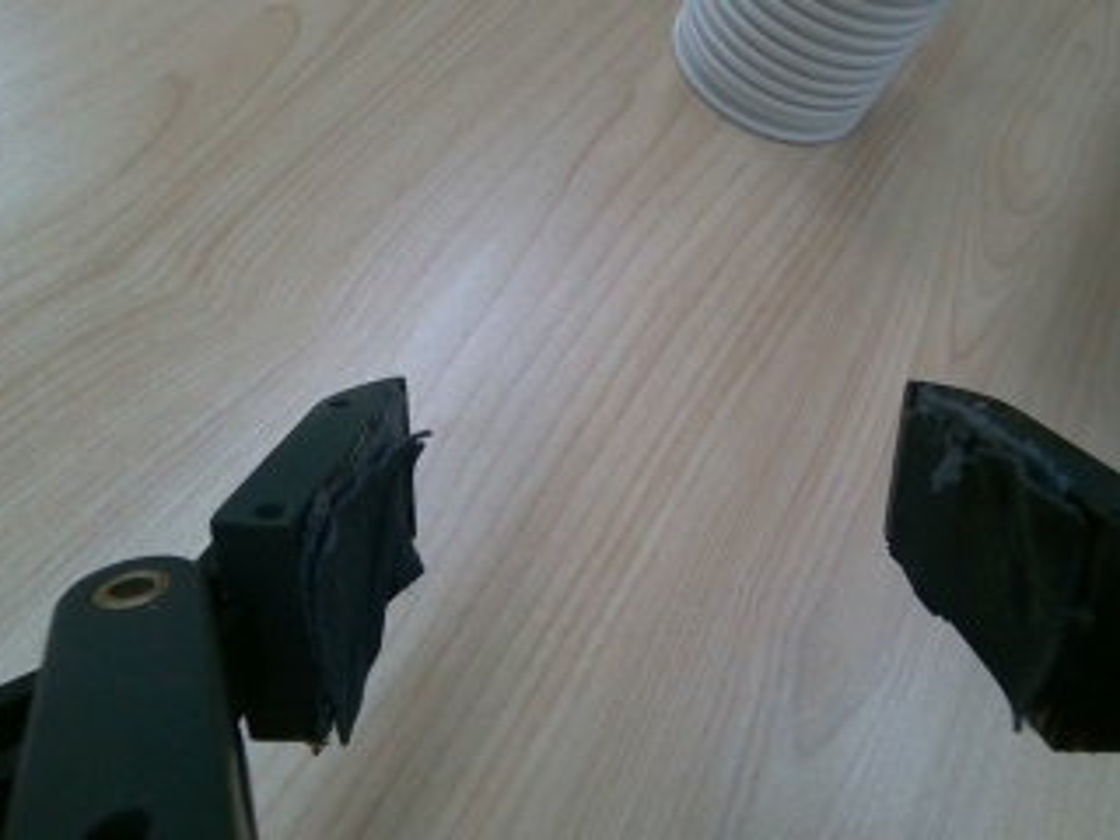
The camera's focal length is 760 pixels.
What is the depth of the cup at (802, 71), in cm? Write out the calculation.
Real size ≈ 6.6 cm
Edge pixels: (684, 71), (897, 71)
Apparent size = 897 - 684 = 213 px
Depth = focal length * real size / apparent size = 760 * 6.6 / 213 = 23.5 cm
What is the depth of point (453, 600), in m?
0.162
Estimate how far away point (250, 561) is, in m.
0.070
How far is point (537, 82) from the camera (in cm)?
23.4
